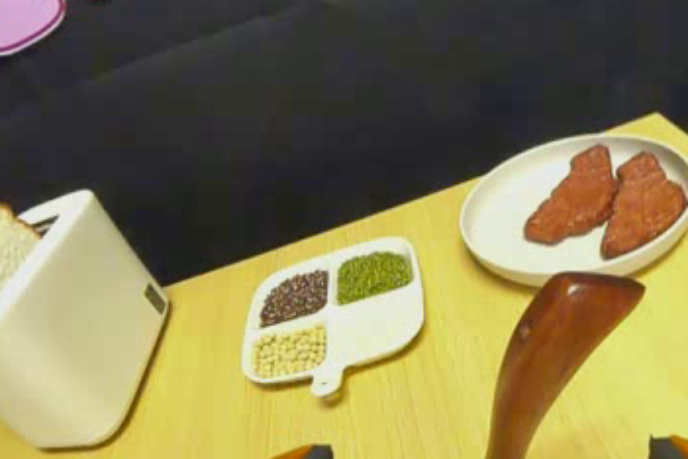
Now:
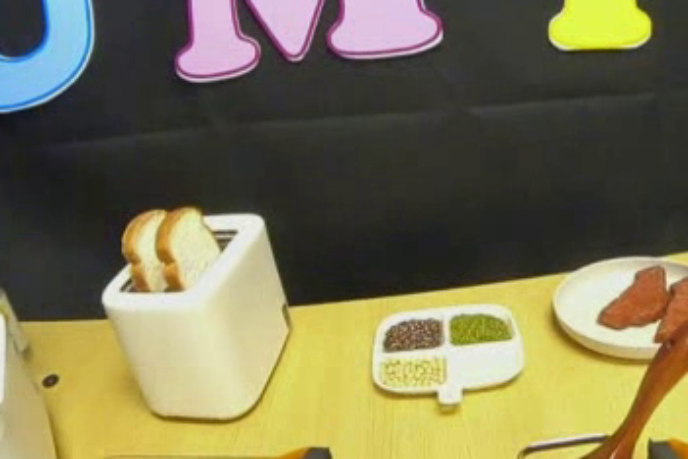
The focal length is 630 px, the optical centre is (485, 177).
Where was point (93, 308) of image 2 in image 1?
hidden
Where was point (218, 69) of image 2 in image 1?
[25, 33]
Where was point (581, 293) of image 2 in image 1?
[499, 201]
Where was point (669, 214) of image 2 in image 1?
[613, 73]
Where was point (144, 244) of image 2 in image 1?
out of view
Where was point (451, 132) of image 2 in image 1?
[309, 33]
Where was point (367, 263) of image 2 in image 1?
[252, 209]
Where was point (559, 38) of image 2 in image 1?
out of view
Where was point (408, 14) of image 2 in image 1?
out of view
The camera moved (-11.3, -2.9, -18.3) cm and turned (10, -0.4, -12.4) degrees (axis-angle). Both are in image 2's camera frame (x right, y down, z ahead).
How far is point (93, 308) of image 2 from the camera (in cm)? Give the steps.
Same point in image 1: hidden, so can't triangulate
Depth ≈ 80.8 cm
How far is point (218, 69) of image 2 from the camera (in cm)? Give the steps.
Same point in image 1: (25, 33)
Lens distortion: too large to triangulate
Depth ≈ 76.6 cm
